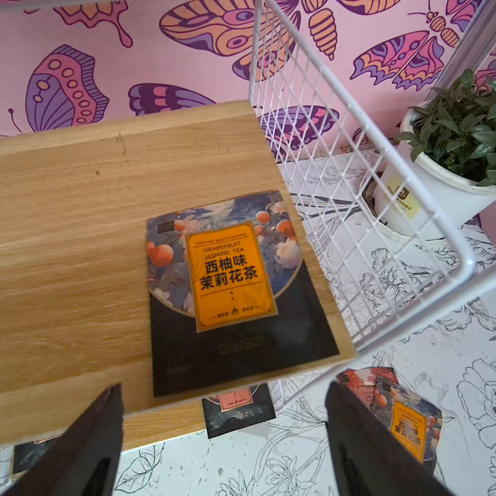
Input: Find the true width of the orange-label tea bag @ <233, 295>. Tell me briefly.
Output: Measured across, the orange-label tea bag @ <233, 295> comes to 3.8 cm.
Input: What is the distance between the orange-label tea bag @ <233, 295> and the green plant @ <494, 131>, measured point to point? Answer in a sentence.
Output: Going straight from the orange-label tea bag @ <233, 295> to the green plant @ <494, 131> covers 36.4 cm.
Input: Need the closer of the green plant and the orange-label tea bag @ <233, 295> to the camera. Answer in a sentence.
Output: In the depth comparison of the green plant and the orange-label tea bag @ <233, 295>, the closer one is the orange-label tea bag.
